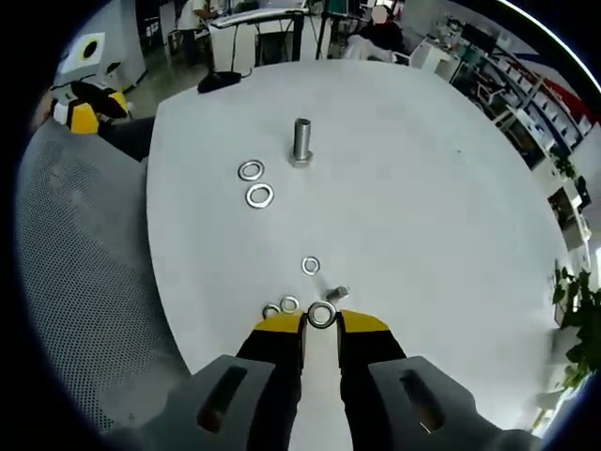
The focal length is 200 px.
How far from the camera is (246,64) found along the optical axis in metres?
1.461

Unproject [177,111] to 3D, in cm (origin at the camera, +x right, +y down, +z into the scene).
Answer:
(-31.4, -25.8, 31.8)

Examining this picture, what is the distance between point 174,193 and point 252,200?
0.411ft

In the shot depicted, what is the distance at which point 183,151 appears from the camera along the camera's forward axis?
10.42 inches

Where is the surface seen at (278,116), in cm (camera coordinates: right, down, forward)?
(-6.4, -19.2, 31.5)

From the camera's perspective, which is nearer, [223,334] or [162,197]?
[223,334]

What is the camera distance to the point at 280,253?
8.39 inches

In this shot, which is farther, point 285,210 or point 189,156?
point 189,156

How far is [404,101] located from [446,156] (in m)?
0.208

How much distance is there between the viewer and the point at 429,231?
247mm

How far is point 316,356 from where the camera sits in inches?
6.67

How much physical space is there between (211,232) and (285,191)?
0.343 ft

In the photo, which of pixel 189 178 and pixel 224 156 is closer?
pixel 189 178

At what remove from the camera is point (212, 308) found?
0.178m

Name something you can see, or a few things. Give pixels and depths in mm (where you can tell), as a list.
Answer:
- tabletop [423,216]: 257 mm
- upright stud [301,142]: 233 mm
- washer [321,315]

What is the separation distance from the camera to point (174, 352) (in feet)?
0.503

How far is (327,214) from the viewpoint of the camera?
9.43 inches

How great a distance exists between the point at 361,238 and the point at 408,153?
0.201 meters
